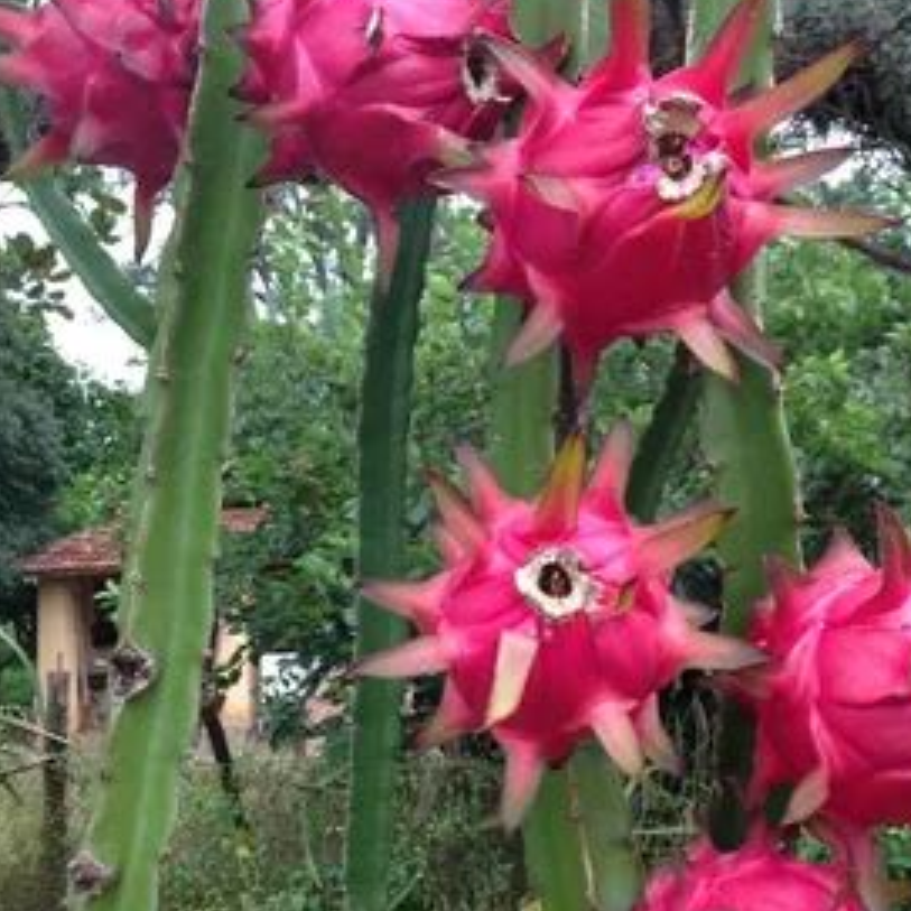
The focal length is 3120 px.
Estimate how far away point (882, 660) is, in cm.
102.4
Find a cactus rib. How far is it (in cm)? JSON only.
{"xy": [378, 569], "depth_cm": 136.2}
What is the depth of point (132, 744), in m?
1.22
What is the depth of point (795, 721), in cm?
104.0
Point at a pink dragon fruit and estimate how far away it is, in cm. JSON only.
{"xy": [643, 189], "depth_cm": 103.5}
